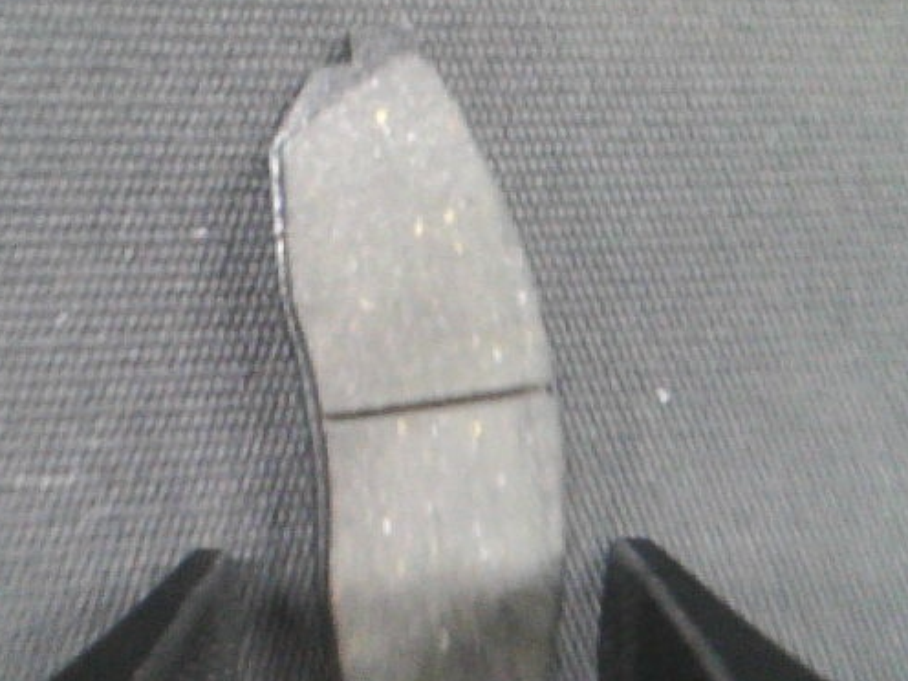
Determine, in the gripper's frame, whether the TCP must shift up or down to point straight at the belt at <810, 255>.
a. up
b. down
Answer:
a
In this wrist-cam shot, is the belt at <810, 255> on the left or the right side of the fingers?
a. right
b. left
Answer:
a
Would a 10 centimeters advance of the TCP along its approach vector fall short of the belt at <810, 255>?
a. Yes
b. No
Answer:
b
